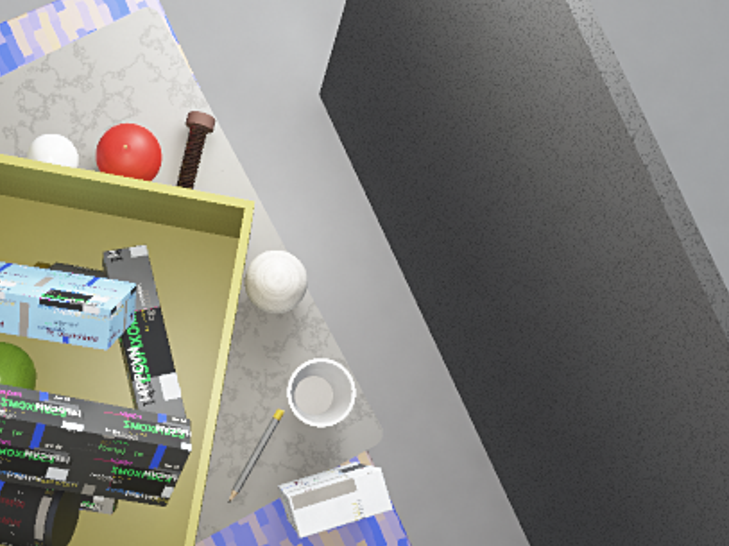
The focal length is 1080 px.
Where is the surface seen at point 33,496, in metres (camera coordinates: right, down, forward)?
(-0.308, 0.208, 0.983)

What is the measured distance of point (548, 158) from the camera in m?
1.193

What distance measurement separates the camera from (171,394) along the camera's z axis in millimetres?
1022

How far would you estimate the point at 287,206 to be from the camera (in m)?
2.101

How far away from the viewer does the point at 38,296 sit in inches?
37.49

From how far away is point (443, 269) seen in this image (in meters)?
1.809

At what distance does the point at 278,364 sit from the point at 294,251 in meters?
0.934

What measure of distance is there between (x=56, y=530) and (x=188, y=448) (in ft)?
0.505

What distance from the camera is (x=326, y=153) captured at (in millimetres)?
2126

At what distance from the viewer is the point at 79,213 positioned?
1.160m

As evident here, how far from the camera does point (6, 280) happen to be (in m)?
0.983

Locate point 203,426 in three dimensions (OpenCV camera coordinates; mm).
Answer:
(-173, 165, 1145)
